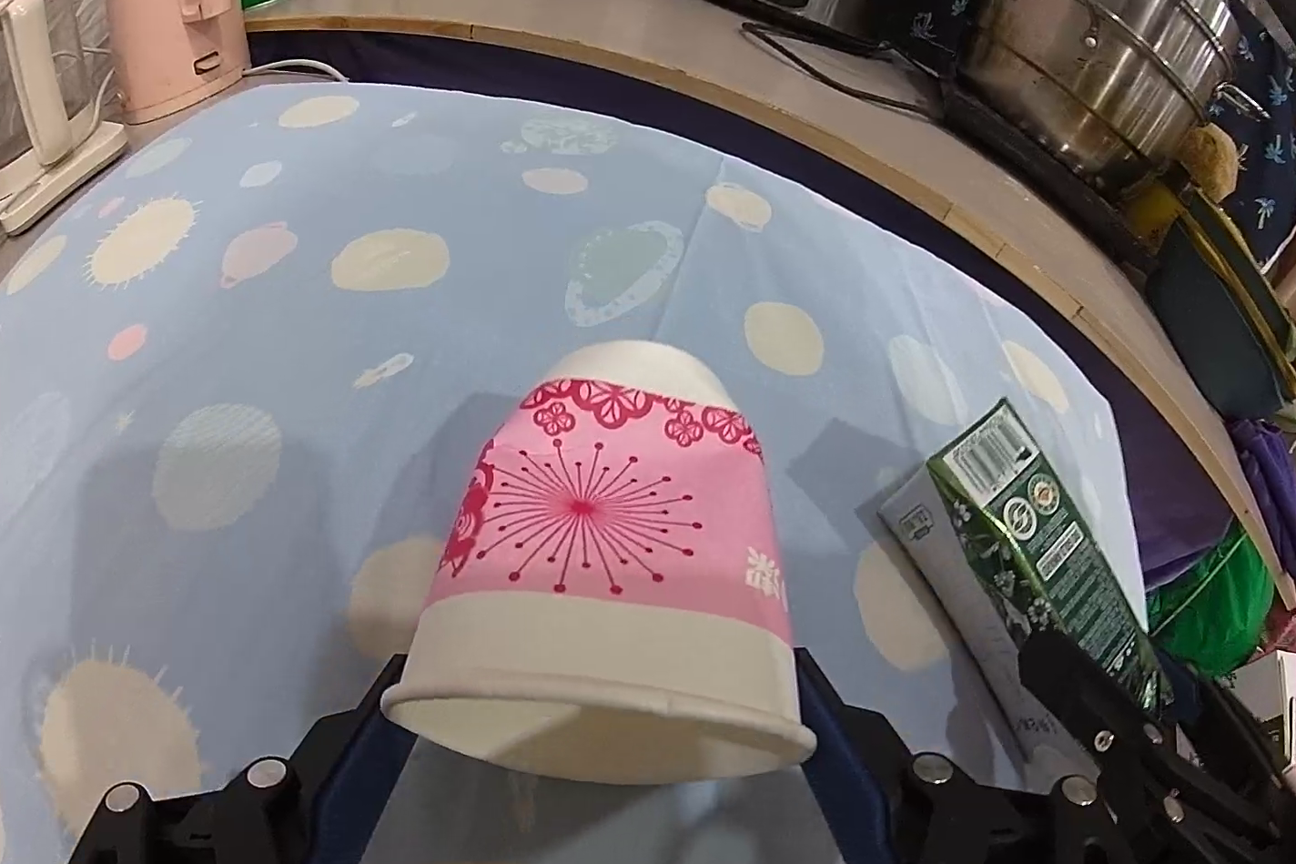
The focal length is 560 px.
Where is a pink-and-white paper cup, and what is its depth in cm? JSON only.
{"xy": [606, 631], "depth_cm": 8.0}
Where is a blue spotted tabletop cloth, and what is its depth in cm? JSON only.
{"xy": [162, 512], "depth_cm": 13.2}
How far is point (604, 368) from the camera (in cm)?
11.9
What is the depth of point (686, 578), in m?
0.089
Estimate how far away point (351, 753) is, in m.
0.077
